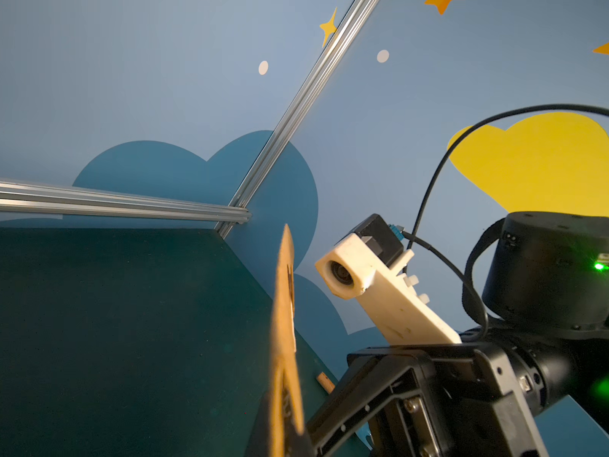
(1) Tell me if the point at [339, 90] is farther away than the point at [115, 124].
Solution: Yes
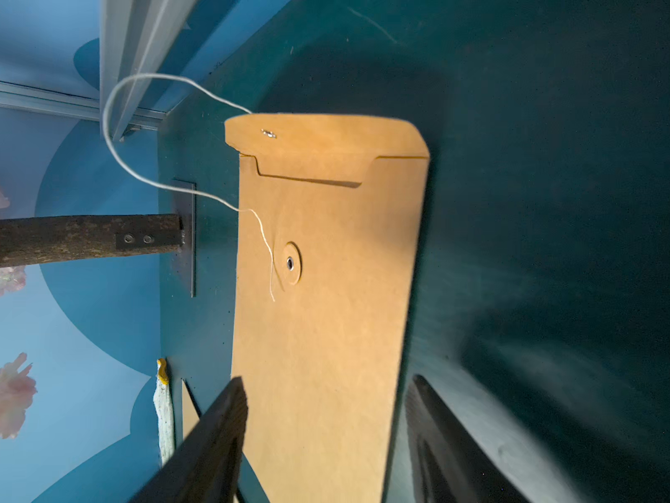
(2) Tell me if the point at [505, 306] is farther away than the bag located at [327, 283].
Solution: No
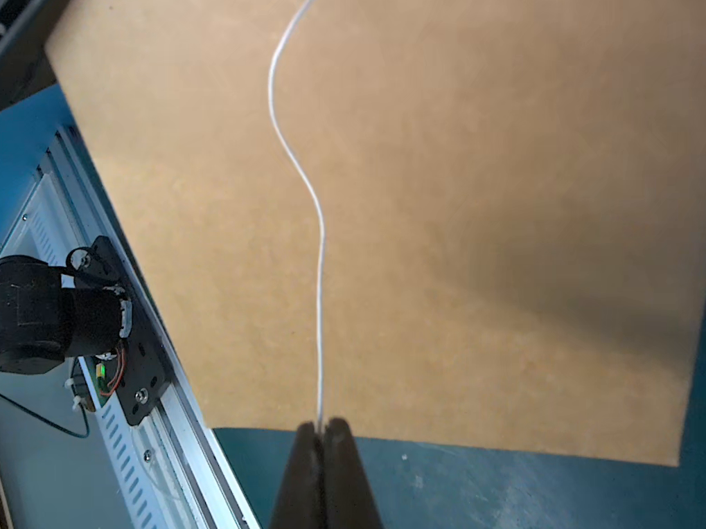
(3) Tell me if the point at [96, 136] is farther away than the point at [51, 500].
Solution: No
